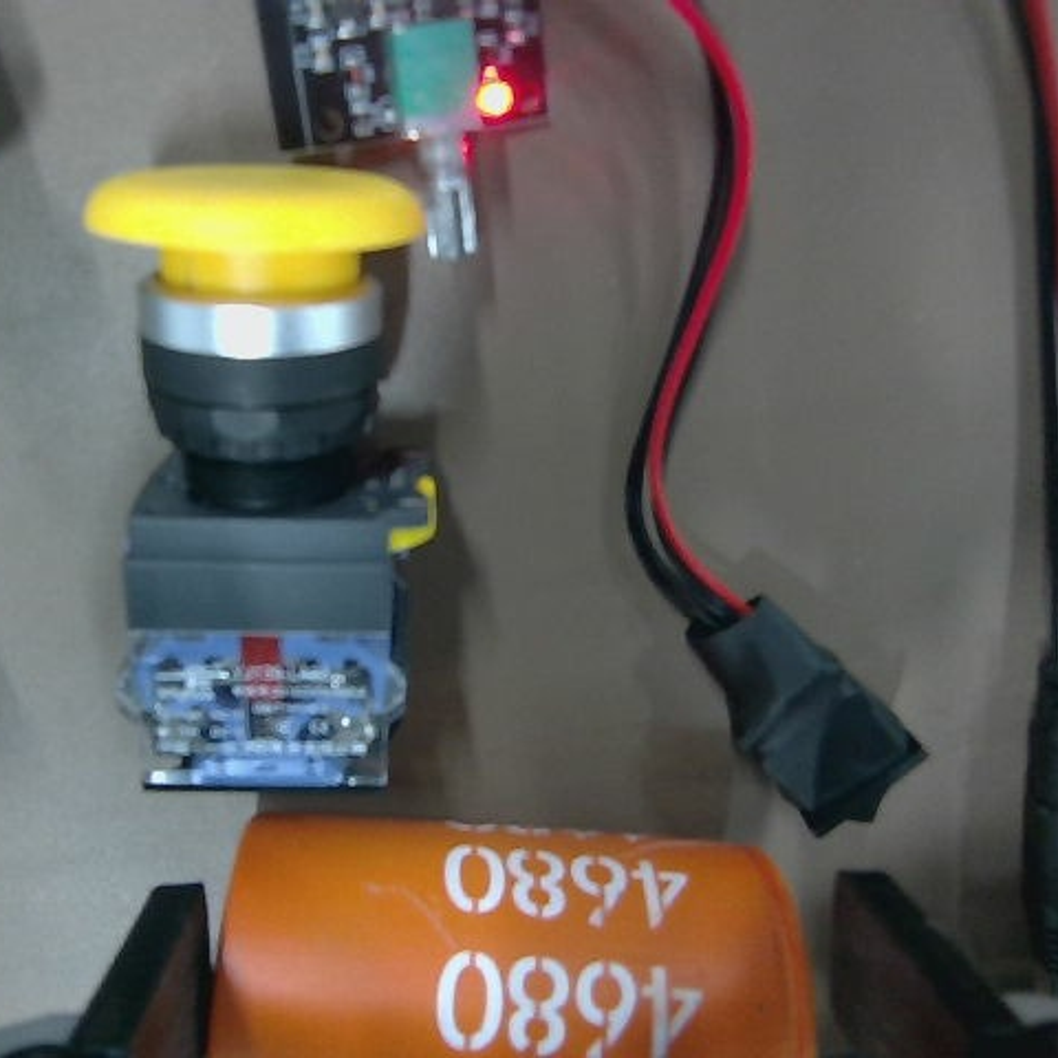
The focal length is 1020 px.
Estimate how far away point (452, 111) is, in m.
0.122
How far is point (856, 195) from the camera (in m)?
0.140
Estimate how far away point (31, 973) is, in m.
0.182
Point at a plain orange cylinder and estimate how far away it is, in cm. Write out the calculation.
Pixel: (380, 937)
Endpoints: (223, 936), (801, 936)
Size in the image = 801 - 223 = 578 px
Actual size ≈ 7.5 cm
Distance from the camera = focal length · actual size / size in the image = 1020 · 7.5 / 578 = 13.2 cm
